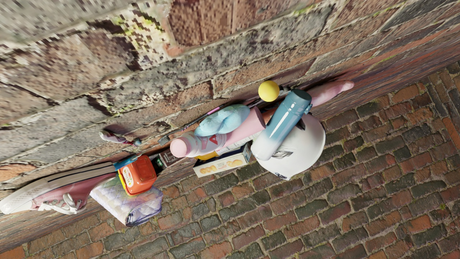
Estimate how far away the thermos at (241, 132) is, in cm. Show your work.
Edges: (258, 109), (220, 148)
Actual size parallel to the image plane ~ 14.5 cm
Apparent size = sqrt((258 - 220)**2 + (148 - 109)**2) = 54 px
Focal length ~ 330 px
Depth = focal length * actual size / apparent size = 330 * 14.5 / 54 = 88.6 cm
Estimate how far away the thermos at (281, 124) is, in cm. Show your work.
Edges: (306, 92), (257, 158)
Actual size parallel to the image plane ~ 21.4 cm
Apparent size = sqrt((306 - 257)**2 + (158 - 92)**2) = 82 px
Depth = focal length * actual size / apparent size = 330 * 21.4 / 82 = 86.1 cm
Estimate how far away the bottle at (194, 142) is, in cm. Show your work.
Edges: (170, 143), (224, 143)
Actual size parallel to the image plane ~ 12.4 cm
Apparent size = 224 - 170 = 54 px
Depth = focal length * actual size / apparent size = 330 * 12.4 / 54 = 75.8 cm
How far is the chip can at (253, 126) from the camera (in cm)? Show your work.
Edges: (225, 149), (276, 107)
Actual size parallel to the image plane ~ 18.9 cm
Apparent size = sqrt((276 - 225)**2 + (149 - 107)**2) = 66 px
Depth = focal length * actual size / apparent size = 330 * 18.9 / 66 = 94.5 cm
